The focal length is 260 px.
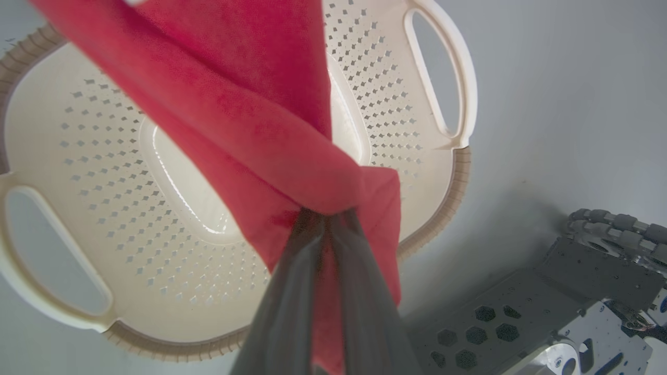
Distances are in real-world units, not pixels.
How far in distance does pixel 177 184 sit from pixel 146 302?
13.7 centimetres

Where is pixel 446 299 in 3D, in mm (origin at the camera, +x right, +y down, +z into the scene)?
(198, 205, 434)

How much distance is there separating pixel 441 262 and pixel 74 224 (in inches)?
17.86

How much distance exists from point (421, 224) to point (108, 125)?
0.286m

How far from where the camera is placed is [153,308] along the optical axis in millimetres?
203

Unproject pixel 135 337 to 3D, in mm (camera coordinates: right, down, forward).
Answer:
(-142, 115, 179)

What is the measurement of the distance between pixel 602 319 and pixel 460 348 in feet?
0.658

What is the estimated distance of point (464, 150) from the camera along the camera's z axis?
21.6cm

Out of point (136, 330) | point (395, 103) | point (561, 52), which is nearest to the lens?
point (136, 330)

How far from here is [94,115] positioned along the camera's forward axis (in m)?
0.202

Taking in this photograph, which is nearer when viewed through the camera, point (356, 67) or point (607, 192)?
point (356, 67)

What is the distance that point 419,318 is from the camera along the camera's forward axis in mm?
430

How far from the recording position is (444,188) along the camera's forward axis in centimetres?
22.8

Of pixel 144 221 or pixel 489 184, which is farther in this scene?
pixel 489 184

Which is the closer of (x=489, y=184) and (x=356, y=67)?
(x=356, y=67)

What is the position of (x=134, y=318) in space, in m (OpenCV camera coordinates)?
(-0.148, 0.105, 0.187)

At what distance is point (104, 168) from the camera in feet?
0.690

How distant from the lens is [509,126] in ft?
1.315

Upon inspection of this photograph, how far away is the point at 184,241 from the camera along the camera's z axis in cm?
27.4

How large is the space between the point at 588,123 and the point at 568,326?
339 millimetres

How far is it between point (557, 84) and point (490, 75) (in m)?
0.132

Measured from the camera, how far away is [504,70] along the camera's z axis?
1.258ft

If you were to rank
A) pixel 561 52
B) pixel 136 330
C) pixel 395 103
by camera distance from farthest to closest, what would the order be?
pixel 561 52 → pixel 395 103 → pixel 136 330
